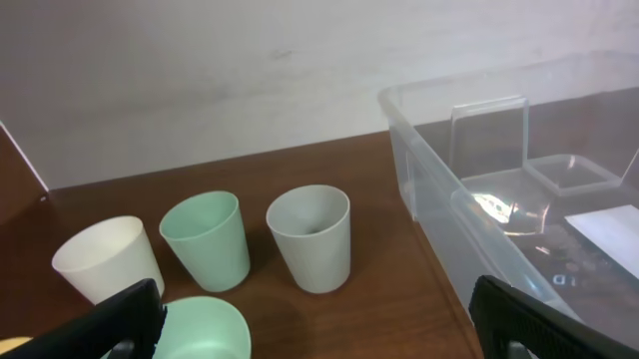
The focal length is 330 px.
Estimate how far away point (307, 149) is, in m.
0.612
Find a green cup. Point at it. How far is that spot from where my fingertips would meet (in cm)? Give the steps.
Where the fingertips would meet: at (317, 294), depth ≈ 9.5 cm
Green cup: at (212, 257), depth ≈ 30.3 cm
Ahead = object depth - fingertip depth = 30.3 - 9.5 = 20.8 cm
Right of the fingertips ≈ -10.1 cm
Down from the fingertips ≈ 3.9 cm
Straight-line distance = √(ahead² + right² + down²) = √(20.8² + (-10.1)² + 3.9²) = 23.4 cm
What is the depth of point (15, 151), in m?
0.605
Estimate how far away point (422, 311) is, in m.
0.278
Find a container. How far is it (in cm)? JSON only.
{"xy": [515, 136], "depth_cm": 40.9}
